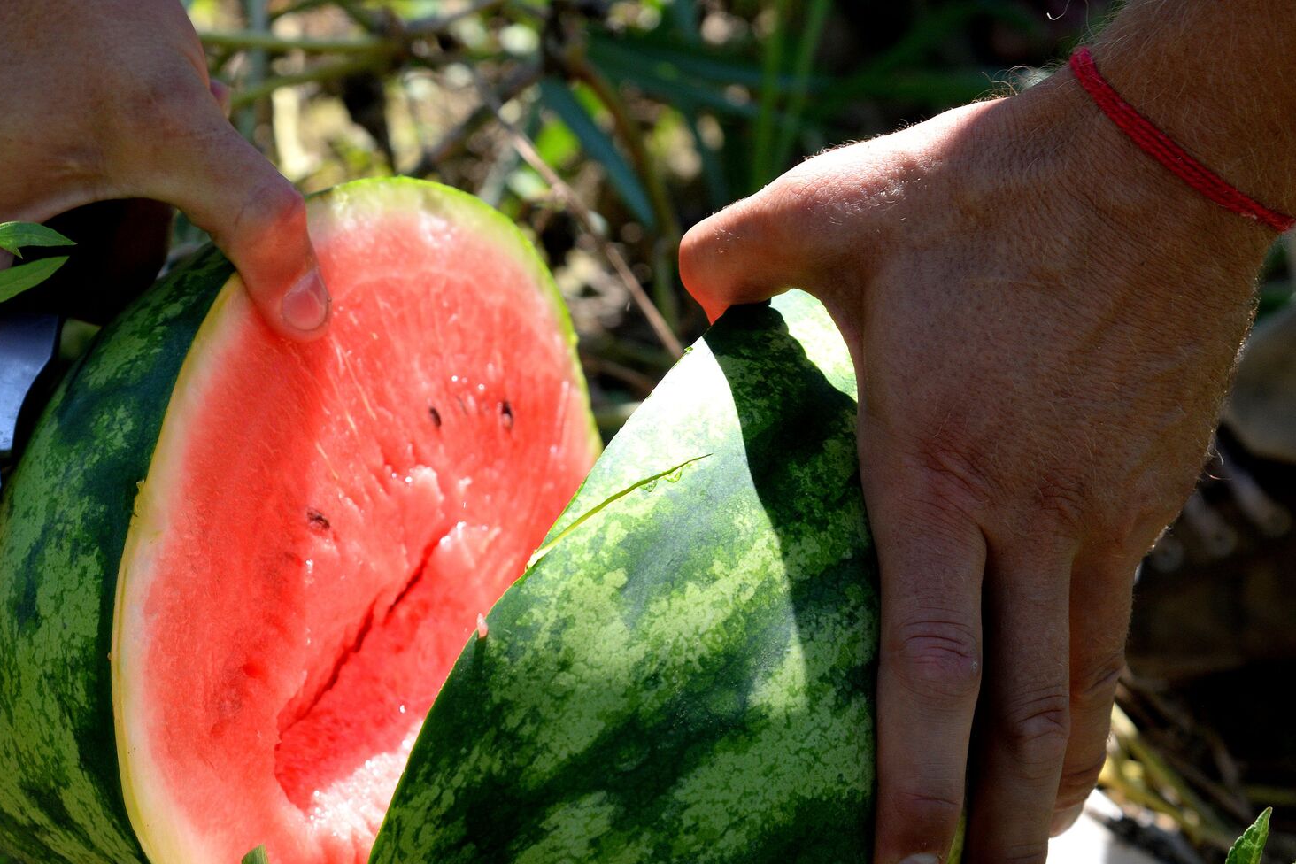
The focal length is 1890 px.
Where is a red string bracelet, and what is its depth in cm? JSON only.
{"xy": [1168, 149], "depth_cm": 40.1}
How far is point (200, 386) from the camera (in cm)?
42.8
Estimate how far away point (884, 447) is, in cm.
40.2
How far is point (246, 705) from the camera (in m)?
0.42
